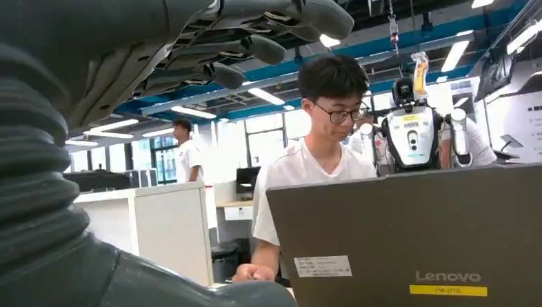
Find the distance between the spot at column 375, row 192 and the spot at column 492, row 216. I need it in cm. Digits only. 10.7
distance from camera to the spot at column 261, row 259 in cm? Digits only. 77.8
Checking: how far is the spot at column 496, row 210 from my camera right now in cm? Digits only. 26.3
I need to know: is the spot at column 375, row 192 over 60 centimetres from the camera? no
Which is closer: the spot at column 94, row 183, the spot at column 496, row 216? spot at column 496, row 216
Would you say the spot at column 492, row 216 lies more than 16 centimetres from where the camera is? yes
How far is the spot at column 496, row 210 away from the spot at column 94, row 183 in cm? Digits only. 79.3
